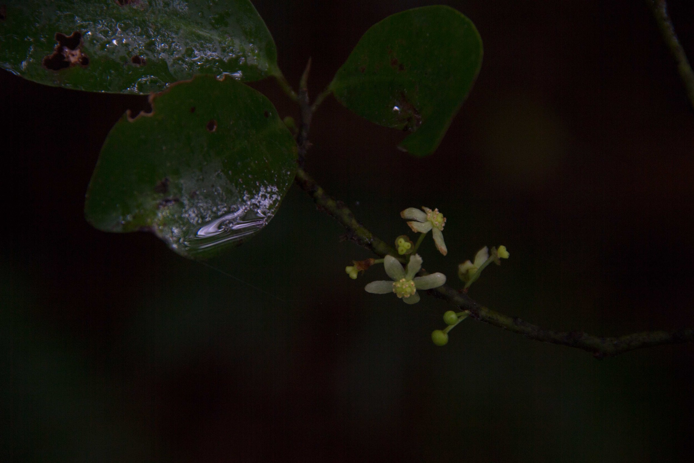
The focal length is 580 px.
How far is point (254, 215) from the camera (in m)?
0.056
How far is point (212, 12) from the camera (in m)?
0.061
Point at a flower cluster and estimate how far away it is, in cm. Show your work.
Pixel: (414, 265)
Edge pixels: (345, 268), (506, 258)
Apparent size = sqrt((506 - 345)**2 + (268 - 258)**2) = 161 px
Actual size ~ 1.9 cm
Distance from the camera = focal length * actual size / apparent size = 580 * 1.9 / 161 = 6.8 cm
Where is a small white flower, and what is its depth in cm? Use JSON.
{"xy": [405, 280], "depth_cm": 6.9}
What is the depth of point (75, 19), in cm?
5.8
